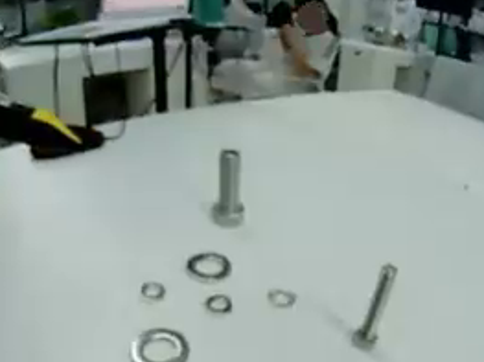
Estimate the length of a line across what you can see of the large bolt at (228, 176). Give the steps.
Physical size: about 7.0 cm
Opposite edges: (228, 149), (228, 226)
Apparent size = 226 - 149 = 77 px
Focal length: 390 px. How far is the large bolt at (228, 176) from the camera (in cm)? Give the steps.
Distance = focal length * physical size / apparent size = 390 * 7.0 / 77 = 35.5 cm
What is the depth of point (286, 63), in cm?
226.1
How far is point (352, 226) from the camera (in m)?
0.357
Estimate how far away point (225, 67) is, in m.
2.259
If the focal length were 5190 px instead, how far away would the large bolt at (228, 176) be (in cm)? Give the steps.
Distance = focal length * physical size / apparent size = 5190 * 7.0 / 77 = 471.8 cm
